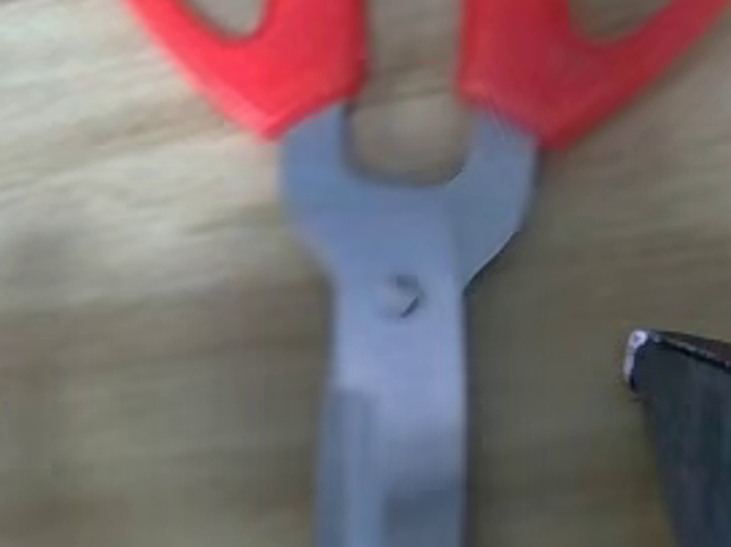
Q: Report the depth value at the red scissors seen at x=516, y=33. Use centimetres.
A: The camera is 11.7 cm from the red scissors seen at x=516, y=33.
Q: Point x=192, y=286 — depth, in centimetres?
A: Depth: 11.6 cm.
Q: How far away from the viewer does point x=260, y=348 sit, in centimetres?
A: I'd estimate 11.4 cm.
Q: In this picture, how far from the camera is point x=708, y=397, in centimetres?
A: Close to 9.4 cm.
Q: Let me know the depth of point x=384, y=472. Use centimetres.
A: Roughly 10.8 cm.
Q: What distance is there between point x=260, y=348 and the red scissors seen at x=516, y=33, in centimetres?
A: My estimate is 4.4 cm.
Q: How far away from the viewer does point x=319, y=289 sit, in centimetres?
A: About 11.6 cm.
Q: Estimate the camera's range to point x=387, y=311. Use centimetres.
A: I'd estimate 11.1 cm.
